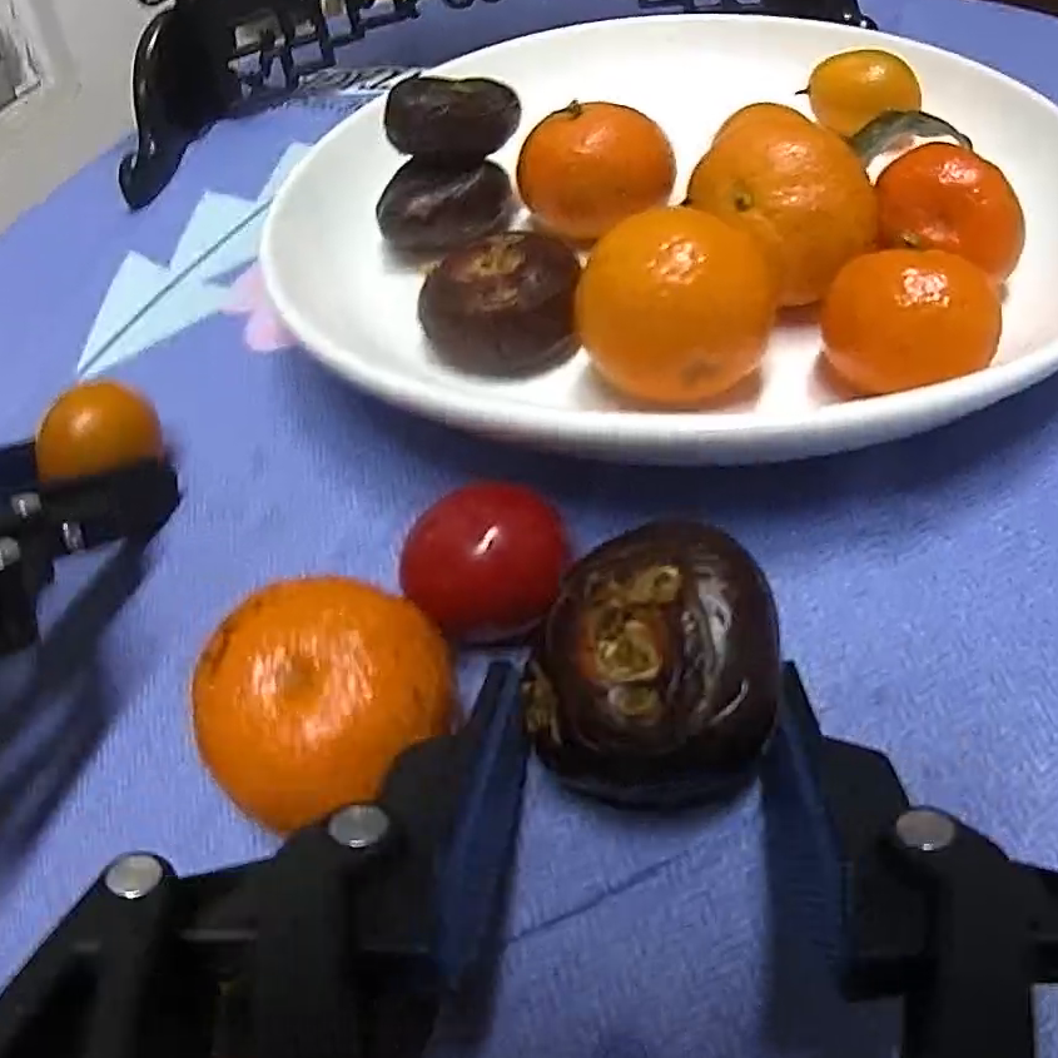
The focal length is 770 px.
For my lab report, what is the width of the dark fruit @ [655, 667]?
38 mm.
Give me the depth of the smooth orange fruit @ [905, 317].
137 mm.
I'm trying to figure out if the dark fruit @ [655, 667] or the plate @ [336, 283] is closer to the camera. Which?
The dark fruit.
